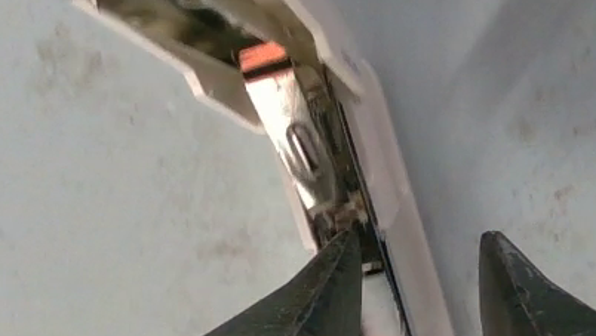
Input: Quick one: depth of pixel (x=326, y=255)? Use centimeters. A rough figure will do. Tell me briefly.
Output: Roughly 13cm from the viewpoint.
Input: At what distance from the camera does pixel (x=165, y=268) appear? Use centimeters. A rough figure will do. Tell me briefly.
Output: 20cm or so.
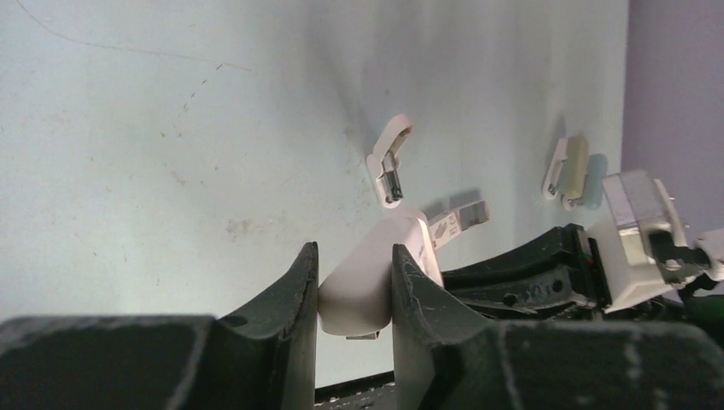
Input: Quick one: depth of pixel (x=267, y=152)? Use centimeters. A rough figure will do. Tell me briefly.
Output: Roughly 34cm from the viewpoint.
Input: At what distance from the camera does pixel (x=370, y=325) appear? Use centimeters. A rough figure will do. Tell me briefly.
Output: 12cm or so.
